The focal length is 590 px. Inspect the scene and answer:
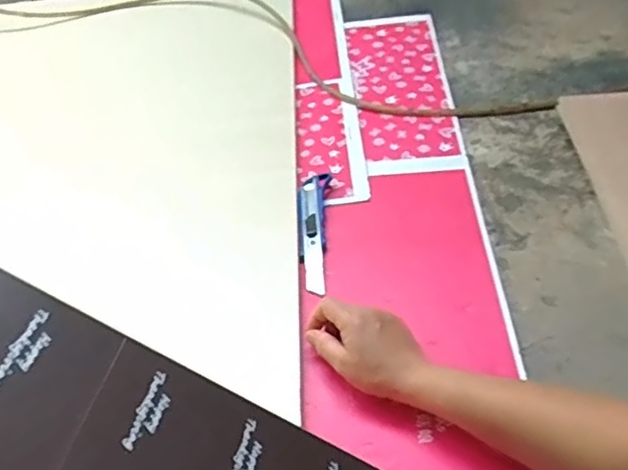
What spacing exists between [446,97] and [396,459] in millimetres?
655

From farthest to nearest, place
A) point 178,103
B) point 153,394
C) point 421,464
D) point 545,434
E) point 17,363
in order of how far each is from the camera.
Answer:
point 178,103, point 421,464, point 545,434, point 153,394, point 17,363

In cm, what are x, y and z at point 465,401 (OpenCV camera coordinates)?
(12.9, 14.2, 50.7)

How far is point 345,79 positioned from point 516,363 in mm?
589

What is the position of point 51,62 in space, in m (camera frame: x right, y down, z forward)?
(-0.544, -0.357, 1.229)

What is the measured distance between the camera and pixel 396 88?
1014 mm

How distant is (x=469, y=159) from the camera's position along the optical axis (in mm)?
871

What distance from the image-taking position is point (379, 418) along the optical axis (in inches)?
22.33

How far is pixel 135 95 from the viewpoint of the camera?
1.16 m

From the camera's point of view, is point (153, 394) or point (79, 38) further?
point (79, 38)

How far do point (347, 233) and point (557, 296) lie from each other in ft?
0.85

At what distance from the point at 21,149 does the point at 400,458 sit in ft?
2.96

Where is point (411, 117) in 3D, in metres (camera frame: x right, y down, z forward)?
(0.155, -0.187, 0.948)

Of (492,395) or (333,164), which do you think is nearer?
(492,395)

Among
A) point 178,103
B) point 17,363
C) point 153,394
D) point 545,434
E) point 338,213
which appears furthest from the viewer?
point 178,103

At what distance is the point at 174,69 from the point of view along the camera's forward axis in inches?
46.61

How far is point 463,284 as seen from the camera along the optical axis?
70.5 centimetres

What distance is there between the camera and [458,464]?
52.5cm

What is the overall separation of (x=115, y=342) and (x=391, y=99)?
717 millimetres

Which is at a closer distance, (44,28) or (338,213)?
(338,213)

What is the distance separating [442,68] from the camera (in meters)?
1.07

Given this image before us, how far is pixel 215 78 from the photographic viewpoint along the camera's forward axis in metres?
1.12

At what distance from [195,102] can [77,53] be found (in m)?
0.33
